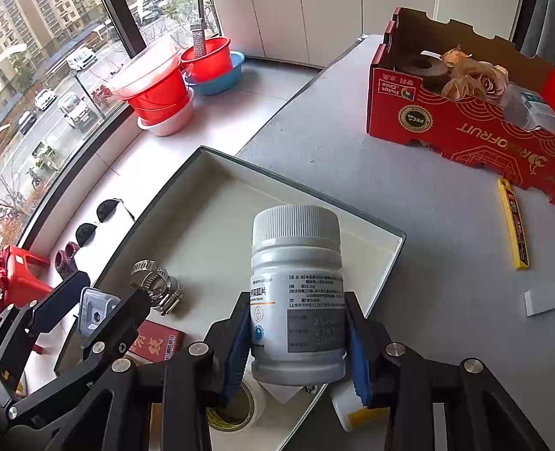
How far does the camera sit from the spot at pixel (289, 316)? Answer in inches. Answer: 3.5 in
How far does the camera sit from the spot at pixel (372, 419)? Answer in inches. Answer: 4.9 in
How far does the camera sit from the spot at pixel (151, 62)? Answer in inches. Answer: 33.7 in
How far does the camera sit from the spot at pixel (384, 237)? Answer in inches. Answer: 7.2 in
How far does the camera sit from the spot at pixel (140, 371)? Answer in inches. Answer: 2.8 in
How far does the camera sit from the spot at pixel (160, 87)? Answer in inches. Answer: 38.5 in
